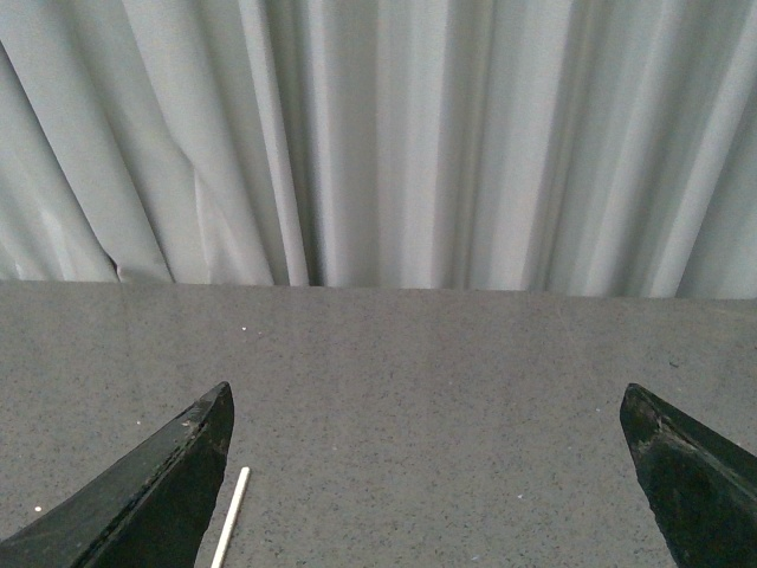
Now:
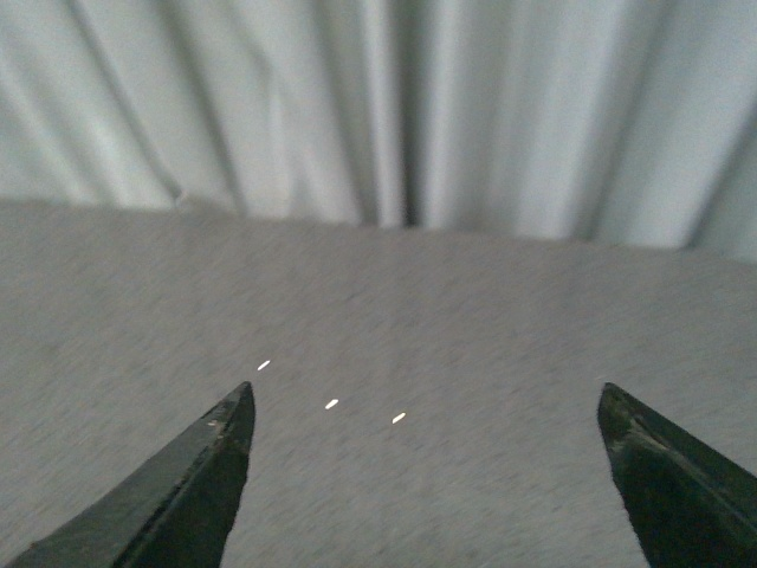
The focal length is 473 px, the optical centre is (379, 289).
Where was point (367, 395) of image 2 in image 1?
[266, 408]
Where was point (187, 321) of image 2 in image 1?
[117, 364]
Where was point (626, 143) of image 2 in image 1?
[473, 211]
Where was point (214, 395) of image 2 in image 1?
[138, 417]
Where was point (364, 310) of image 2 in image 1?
[270, 347]
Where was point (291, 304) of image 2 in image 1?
[209, 347]
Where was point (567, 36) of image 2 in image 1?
[412, 136]
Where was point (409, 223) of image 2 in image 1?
[314, 281]
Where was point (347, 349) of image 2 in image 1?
[253, 376]
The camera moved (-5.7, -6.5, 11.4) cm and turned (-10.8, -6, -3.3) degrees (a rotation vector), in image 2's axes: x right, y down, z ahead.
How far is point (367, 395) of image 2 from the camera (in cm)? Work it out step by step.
Match in image 1: (266, 408)
Lens distortion: small
Without the rotation = (266, 408) rotated by (10.8, 6, 3.3) degrees = (316, 310)
Parallax in y = 310 - 395 = -85 px
Pixels from centre = 310 - 289 = 21 px
Depth = (focal length · move down - pixels from centre · move ahead) / parallax = (473 · (-6.5) - 21 · 11.4) / (-85) = (-3074.5 - 239.4) / (-85) = -3313.9 / (-85) = 39.0 cm
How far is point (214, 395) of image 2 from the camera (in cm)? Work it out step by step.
Match in image 1: (138, 417)
Lens distortion: small
Without the rotation = (138, 417) rotated by (10.8, 6, 3.3) degrees = (199, 310)
Parallax in y = 310 - 395 = -85 px
Pixels from centre = 310 - 289 = 21 px
Depth = (focal length · move down - pixels from centre · move ahead) / parallax = (473 · (-6.5) - 21 · 11.4) / (-85) = (-3074.5 - 239.4) / (-85) = -3313.9 / (-85) = 39.0 cm
